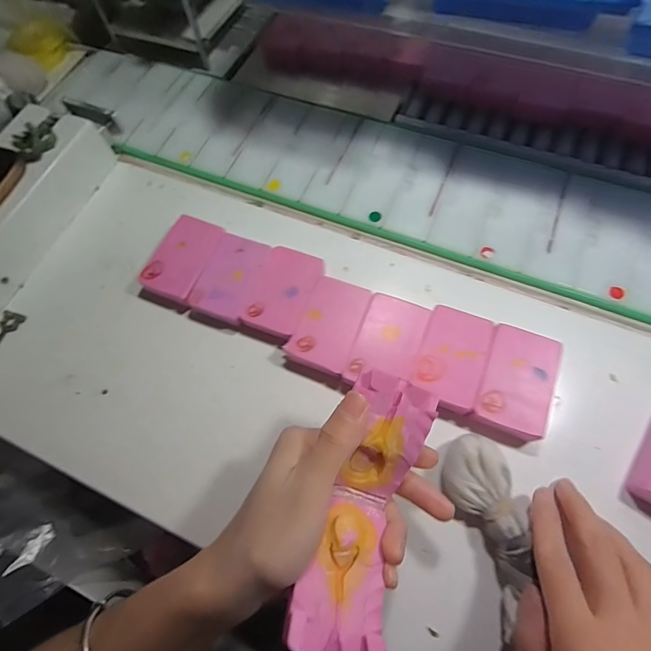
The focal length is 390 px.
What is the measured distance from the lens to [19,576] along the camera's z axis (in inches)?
10.94

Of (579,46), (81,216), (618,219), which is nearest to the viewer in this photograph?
(579,46)

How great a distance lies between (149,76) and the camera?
415mm

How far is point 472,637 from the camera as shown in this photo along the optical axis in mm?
221

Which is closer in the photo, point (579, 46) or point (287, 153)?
point (579, 46)

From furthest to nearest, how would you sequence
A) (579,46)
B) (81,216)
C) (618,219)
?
(81,216)
(618,219)
(579,46)

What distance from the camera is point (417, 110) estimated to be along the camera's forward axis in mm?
382

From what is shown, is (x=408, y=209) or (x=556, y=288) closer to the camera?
(x=556, y=288)

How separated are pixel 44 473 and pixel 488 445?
34.6cm

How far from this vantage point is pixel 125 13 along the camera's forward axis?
43.8 centimetres

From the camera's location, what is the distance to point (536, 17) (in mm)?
252

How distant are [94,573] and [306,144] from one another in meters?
0.395

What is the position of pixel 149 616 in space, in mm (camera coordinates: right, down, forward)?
(-83, 138, 183)

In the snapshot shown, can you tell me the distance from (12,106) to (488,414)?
1.647 feet

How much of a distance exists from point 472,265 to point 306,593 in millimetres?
250

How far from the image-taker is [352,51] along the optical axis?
15.57 inches

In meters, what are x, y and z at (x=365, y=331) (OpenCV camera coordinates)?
(0.029, 0.004, 0.277)

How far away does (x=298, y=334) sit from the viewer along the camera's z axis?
0.913ft

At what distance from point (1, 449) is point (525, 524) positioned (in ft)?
1.304

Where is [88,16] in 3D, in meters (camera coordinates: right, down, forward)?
(-0.272, -0.355, 0.443)

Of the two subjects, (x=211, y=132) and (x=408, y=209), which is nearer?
(x=408, y=209)

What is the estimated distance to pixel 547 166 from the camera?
33.8cm

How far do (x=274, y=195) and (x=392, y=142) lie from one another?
12.0 cm
